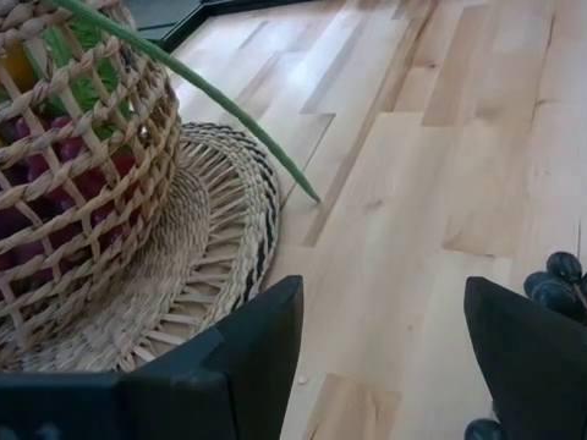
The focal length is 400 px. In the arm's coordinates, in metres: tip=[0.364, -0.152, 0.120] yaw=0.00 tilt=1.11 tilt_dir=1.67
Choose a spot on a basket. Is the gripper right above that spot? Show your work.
Basket: pixel (65, 175)
Going straight down, the gripper lands at: (415, 423)
Error right in the image ~ -0.177 m
Error up in the image ~ 0.110 m
Image right, in the arm's axes = (cos(yaw), sin(yaw)) = (cos(0.00), sin(0.00)) = (1.000, 0.000)
Image up, in the arm's axes = (-sin(yaw), cos(yaw)) = (0.000, 1.000)
Move = error right * image right + error up * image up = -0.177 * (1.000, 0.000) + 0.110 * (0.000, 1.000) = (-0.177, 0.110) m
Goal = tip + move = (0.364, -0.152) + (-0.177, 0.110) = (0.187, -0.042) m
Distance to move = sqrt((-0.177)**2 + 0.110**2) = 0.208 m
Lined up (within 0.02 m)? 0.208 >= 0.02, so no
